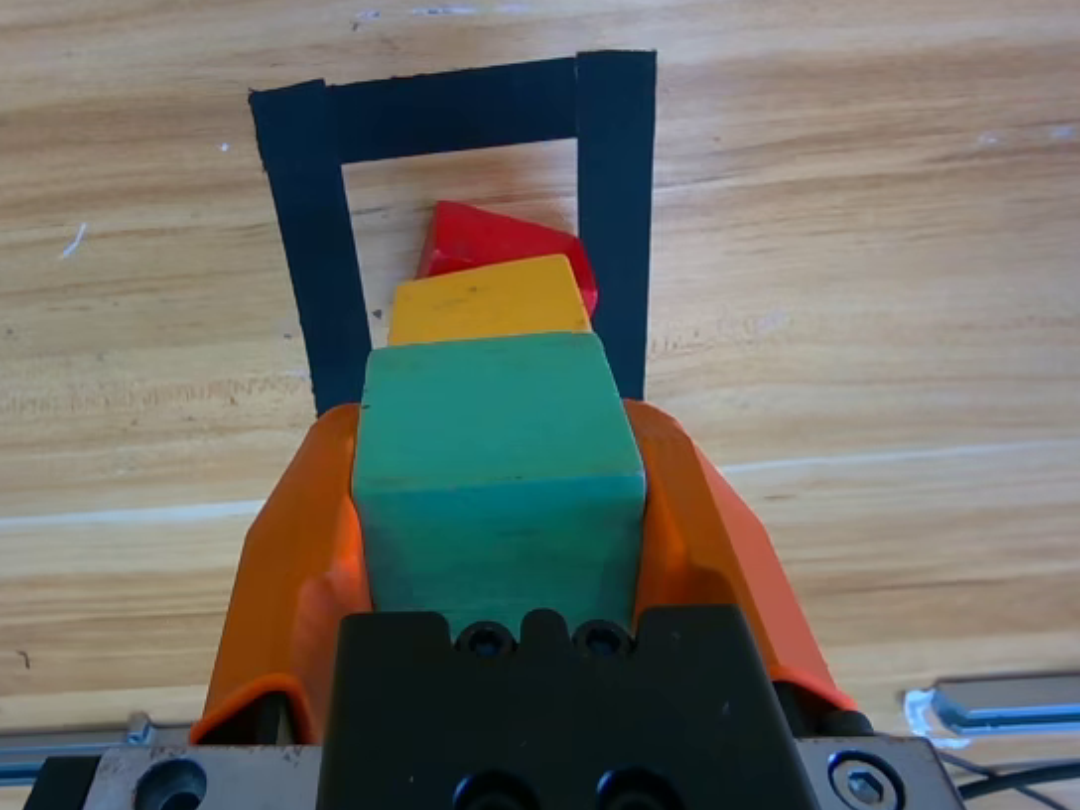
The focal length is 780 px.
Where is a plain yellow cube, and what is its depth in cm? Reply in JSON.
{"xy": [527, 296], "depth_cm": 15.6}
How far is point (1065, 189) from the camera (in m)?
0.21
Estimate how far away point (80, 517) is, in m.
0.27
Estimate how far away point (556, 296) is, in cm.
15.3
